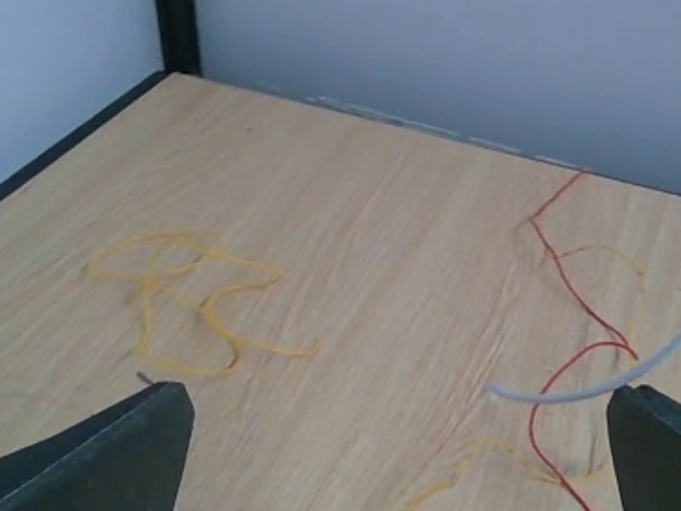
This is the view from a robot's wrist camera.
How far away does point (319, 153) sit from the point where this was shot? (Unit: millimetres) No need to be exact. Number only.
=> 611
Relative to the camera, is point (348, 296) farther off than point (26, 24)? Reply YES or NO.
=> NO
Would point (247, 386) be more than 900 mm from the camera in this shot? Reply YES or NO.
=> NO
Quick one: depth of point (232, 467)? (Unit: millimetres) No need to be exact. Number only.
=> 372
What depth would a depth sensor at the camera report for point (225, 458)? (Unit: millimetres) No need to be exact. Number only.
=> 376
